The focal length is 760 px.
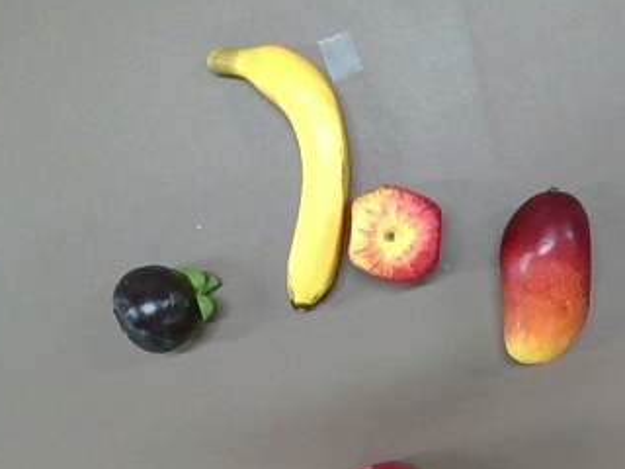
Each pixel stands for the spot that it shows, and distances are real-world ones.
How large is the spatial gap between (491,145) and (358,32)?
0.409 feet

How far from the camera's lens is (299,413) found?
58.3cm

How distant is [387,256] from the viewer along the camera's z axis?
0.51 metres

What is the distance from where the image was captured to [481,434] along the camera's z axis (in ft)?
1.85

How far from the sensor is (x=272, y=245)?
1.904 feet

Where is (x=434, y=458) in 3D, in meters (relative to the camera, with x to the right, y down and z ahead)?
(0.094, 0.174, 0.569)

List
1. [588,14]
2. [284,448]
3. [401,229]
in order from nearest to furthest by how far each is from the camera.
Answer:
[401,229], [588,14], [284,448]

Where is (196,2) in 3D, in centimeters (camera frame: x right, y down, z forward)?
(-8.0, -16.3, 57.9)

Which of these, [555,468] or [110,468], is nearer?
[555,468]

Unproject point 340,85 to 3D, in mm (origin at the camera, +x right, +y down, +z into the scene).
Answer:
(22, -107, 567)

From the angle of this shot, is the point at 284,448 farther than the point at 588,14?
Yes

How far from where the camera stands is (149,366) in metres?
0.60

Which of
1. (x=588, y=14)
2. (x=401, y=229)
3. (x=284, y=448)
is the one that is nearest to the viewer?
(x=401, y=229)

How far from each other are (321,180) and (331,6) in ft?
0.42

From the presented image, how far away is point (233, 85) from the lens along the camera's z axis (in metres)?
0.58

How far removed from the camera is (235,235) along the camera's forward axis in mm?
584

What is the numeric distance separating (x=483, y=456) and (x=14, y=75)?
44.9 centimetres

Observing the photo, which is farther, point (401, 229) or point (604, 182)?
point (604, 182)

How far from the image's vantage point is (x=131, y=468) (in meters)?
0.60

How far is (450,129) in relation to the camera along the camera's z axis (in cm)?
55.6

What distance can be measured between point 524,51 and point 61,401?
439 millimetres

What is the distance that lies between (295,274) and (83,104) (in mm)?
202

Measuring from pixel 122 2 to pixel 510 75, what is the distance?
283 millimetres
